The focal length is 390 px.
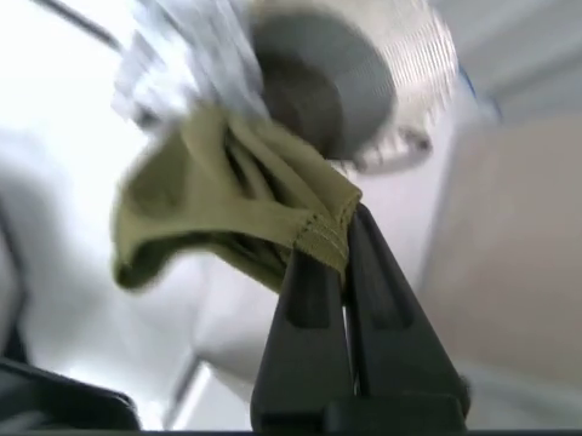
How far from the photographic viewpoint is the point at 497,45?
1200 millimetres

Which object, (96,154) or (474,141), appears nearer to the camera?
(96,154)

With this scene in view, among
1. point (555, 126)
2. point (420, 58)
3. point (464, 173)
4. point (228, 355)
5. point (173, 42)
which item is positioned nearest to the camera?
point (173, 42)

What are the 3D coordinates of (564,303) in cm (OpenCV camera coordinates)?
(62.0, 19.4, 86.5)

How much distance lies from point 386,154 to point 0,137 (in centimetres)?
72.3

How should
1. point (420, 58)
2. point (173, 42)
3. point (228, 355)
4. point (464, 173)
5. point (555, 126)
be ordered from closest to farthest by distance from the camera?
point (173, 42) < point (420, 58) < point (228, 355) < point (555, 126) < point (464, 173)

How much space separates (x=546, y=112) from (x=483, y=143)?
195 mm

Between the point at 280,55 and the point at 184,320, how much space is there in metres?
0.63

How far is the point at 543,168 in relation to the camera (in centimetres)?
106.1

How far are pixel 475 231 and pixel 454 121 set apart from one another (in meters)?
0.45

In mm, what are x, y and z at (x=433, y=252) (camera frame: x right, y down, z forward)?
(453, 109, 1234)

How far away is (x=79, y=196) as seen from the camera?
0.81 meters

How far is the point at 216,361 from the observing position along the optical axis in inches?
35.74

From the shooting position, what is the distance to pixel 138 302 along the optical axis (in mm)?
845

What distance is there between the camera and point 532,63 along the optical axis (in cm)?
121.9

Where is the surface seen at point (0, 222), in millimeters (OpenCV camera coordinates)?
(-399, 6, 545)

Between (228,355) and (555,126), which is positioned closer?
(228,355)

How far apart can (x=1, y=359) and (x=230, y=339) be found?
0.59 m

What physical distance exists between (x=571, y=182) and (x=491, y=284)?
33.0 centimetres

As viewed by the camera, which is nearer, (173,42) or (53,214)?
(173,42)

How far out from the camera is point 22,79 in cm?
78.6

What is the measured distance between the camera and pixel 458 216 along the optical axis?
1.22 m

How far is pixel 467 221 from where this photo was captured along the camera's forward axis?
118.4cm
